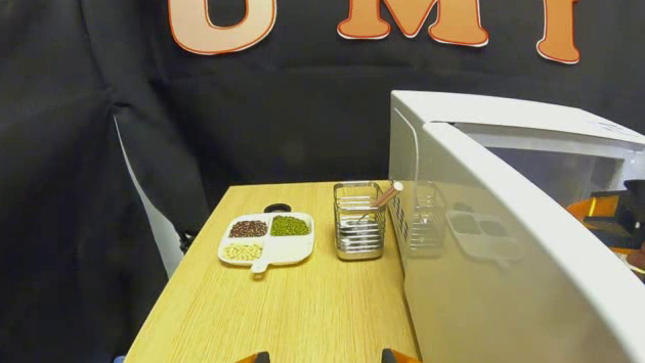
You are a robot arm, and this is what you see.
Prompt: please estimate depth for the table at (278, 326)
Response: 358 mm

Prompt: Estimate the camera's range to the white door at (534, 306).
Response: 121 mm

Prompt: is the point at (439, 125) more distant from the lens than the point at (444, 182)
(Y/N)
Response: Y

Prompt: How far is the point at (358, 105) from where the picture was taken?
Response: 780 mm

Prompt: how far is the table at (278, 326) from the white door at (534, 306) in real life
Response: 314 mm

